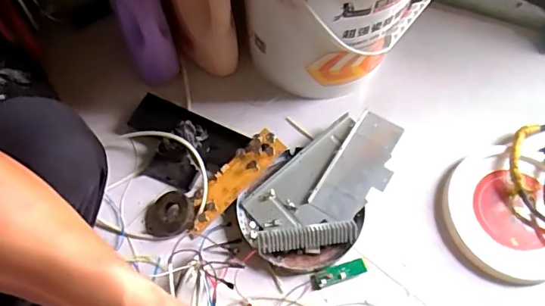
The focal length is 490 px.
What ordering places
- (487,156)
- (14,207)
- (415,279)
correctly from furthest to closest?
(487,156) → (415,279) → (14,207)

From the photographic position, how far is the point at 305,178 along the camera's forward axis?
803 mm

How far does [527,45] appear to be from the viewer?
95.0 cm

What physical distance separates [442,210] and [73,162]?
1.975 ft

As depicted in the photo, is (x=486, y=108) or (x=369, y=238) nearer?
(x=369, y=238)

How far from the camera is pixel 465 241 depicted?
779mm

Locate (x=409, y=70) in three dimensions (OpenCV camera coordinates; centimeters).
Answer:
(26.1, -15.7, 93.6)

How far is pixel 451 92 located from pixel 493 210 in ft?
0.79

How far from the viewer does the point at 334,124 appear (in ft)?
2.72

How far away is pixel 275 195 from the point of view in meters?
0.80

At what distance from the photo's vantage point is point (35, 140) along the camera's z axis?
0.38 metres

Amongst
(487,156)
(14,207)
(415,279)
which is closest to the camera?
(14,207)

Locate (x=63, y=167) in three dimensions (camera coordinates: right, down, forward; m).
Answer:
(-0.162, 0.011, 0.385)

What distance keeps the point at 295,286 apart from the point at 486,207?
0.33 metres

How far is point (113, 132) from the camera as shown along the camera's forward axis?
0.85 m

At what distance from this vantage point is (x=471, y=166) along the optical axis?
82.6cm

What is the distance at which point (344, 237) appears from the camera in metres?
0.76

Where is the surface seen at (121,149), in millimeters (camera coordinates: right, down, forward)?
(-255, -6, 835)

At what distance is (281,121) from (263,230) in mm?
211

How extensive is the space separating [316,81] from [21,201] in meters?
0.61

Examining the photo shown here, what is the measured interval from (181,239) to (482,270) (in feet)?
1.54

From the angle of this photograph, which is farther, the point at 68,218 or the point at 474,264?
the point at 474,264
